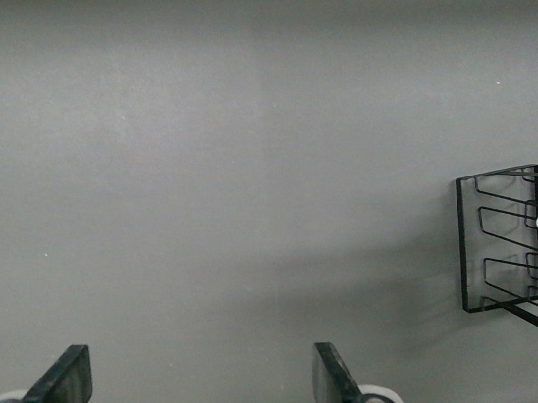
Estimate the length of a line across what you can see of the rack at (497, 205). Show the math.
Physical span ≈ 22.9 cm
Edges: (496, 171), (496, 308)
Apparent span = 308 - 171 = 137 px
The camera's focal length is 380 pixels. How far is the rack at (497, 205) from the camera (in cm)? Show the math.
Distance from the camera = focal length × physical span / apparent span = 380 × 22.9 / 137 = 63.5 cm
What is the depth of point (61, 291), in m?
0.615
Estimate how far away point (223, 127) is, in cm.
58.2
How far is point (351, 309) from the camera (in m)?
0.633
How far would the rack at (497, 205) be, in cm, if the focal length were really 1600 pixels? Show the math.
Distance from the camera = focal length × physical span / apparent span = 1600 × 22.9 / 137 = 267.4 cm
